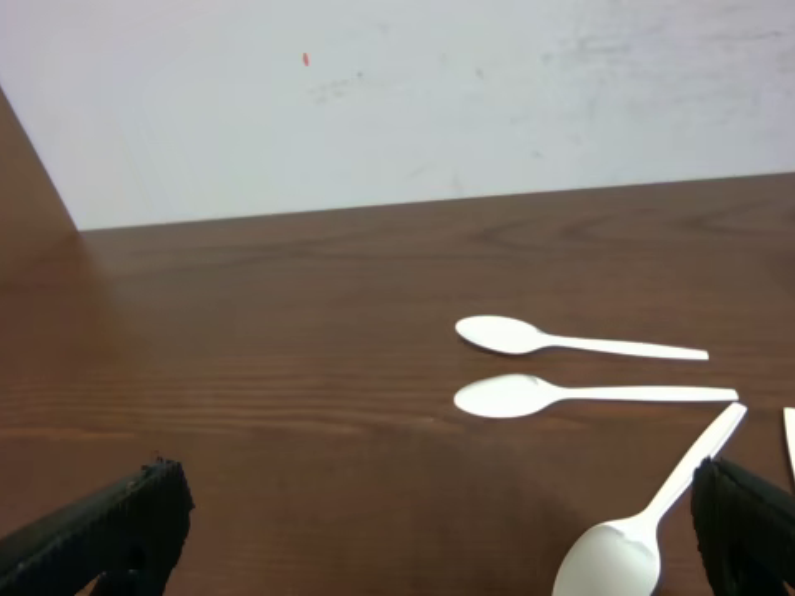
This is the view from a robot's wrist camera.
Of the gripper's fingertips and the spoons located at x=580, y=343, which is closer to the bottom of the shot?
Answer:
The gripper's fingertips
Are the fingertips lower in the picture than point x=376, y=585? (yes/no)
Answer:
No
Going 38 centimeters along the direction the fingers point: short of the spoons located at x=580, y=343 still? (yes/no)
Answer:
No
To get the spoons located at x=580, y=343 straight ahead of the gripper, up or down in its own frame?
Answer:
Down
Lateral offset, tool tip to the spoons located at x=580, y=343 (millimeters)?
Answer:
Right: 101 millimeters
